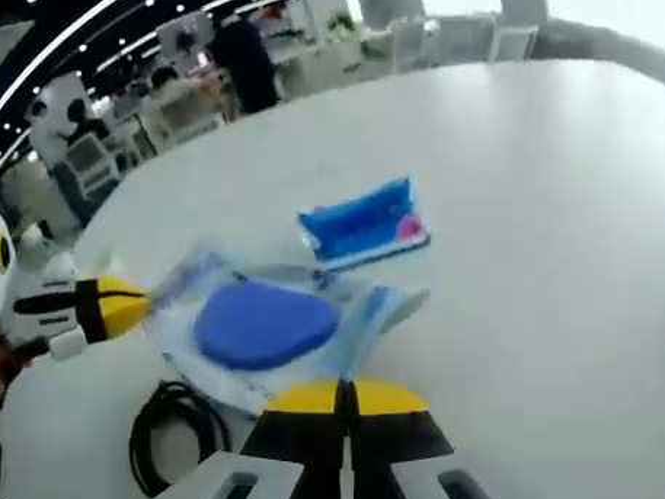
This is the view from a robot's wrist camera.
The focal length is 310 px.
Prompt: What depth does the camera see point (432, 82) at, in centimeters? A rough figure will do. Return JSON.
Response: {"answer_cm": 78}

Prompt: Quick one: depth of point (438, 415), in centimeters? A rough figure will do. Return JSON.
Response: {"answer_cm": 19}

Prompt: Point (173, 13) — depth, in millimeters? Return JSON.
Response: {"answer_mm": 3811}

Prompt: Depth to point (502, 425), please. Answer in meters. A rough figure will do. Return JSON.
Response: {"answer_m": 0.17}

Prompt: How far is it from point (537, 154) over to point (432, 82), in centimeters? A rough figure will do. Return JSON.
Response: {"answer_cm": 53}

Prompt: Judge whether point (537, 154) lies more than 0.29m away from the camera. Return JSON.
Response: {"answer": true}

